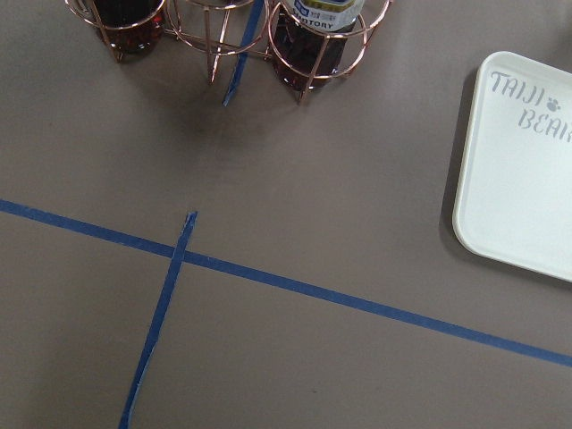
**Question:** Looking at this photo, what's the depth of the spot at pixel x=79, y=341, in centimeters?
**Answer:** 34.4 cm.

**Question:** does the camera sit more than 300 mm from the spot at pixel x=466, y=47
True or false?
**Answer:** True.

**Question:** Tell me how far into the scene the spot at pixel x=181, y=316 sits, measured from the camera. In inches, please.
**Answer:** 14.1 in.

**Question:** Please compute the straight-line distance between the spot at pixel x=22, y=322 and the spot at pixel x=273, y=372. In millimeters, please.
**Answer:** 212 mm.

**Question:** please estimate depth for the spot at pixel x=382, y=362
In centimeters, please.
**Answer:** 37.3 cm.

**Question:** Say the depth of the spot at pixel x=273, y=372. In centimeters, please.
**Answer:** 36.0 cm.

